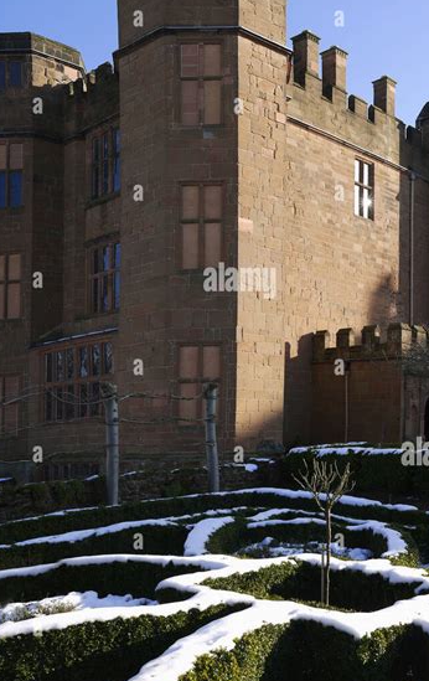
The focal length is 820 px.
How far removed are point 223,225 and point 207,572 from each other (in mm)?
11271

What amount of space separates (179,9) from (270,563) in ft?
46.3

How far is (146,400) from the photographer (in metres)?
18.4

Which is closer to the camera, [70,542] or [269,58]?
[70,542]

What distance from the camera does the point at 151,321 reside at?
18.7 metres

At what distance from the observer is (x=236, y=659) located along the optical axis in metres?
5.91

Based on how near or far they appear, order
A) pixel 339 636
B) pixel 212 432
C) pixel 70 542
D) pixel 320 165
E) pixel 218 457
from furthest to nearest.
pixel 320 165, pixel 218 457, pixel 212 432, pixel 70 542, pixel 339 636

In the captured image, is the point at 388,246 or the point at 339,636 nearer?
the point at 339,636

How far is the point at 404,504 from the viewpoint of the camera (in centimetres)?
1462

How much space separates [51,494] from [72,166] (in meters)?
11.6

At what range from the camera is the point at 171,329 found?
18274 millimetres

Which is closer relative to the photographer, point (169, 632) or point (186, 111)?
point (169, 632)

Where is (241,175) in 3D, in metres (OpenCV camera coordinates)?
(0.60, -3.73, 18.53)

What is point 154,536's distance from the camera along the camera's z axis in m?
11.3

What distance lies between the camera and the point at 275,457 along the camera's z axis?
18.4m

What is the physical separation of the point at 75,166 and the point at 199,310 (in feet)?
24.9

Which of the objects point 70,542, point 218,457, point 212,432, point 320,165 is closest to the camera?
point 70,542

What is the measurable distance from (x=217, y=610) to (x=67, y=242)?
17832 mm

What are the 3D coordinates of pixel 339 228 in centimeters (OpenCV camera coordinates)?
(349, -313, 2292)

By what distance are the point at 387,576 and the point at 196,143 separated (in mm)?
12582

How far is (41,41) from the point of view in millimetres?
23518

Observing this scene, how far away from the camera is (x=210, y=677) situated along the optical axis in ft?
18.2

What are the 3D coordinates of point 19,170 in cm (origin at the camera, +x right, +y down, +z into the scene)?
(-556, -484, 2351)
